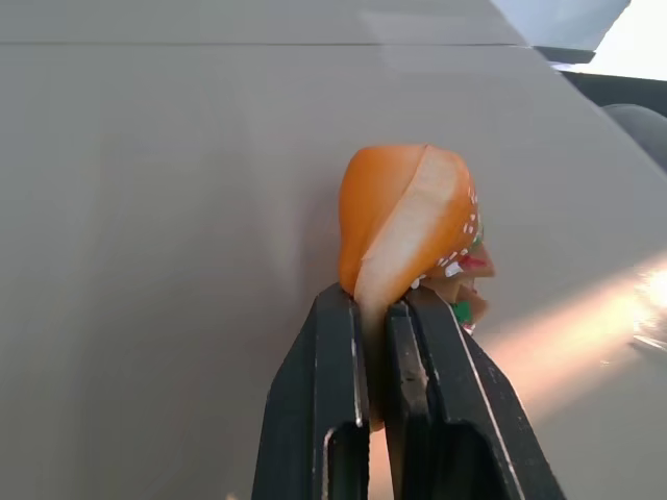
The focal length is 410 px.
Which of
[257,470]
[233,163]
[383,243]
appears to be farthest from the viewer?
[233,163]

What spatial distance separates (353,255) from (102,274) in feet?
0.258

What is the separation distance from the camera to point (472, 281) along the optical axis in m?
0.109

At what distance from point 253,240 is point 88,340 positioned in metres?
0.053

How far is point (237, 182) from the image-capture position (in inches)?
5.73

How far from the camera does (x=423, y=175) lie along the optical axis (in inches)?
3.60

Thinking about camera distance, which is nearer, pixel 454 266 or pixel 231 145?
pixel 454 266

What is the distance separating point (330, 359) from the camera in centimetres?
6.3

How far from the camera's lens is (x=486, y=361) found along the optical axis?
6.6cm

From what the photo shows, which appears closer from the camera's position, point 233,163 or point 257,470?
point 257,470

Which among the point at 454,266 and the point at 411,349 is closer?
the point at 411,349

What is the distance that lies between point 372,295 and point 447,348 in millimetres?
17

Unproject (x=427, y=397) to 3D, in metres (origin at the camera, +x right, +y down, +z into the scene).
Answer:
(0.015, 0.022, 0.061)

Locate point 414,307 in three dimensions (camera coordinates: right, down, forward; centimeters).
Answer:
(1.6, 1.0, 7.5)

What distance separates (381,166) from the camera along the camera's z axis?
9.8 cm

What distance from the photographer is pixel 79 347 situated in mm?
105

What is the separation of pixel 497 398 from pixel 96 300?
0.104 metres

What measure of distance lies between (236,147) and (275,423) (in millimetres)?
120

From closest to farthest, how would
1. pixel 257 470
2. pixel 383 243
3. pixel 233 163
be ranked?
pixel 257 470 → pixel 383 243 → pixel 233 163

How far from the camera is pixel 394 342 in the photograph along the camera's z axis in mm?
68

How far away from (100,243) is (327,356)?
94 mm

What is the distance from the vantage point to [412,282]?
8.1 centimetres

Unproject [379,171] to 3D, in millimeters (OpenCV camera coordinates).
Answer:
(12, -19, 97)
